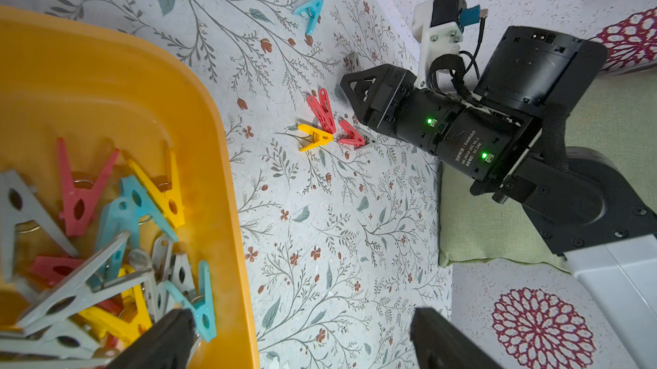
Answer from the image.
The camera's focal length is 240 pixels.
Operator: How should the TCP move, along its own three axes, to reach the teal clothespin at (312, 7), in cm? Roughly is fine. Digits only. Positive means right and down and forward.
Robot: (1, -14, 32)
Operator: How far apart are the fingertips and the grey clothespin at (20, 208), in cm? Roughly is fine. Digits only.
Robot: 17
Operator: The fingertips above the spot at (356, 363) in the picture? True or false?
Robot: true
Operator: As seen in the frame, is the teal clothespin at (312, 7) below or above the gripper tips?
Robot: above
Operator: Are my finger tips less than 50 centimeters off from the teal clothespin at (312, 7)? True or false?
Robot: true
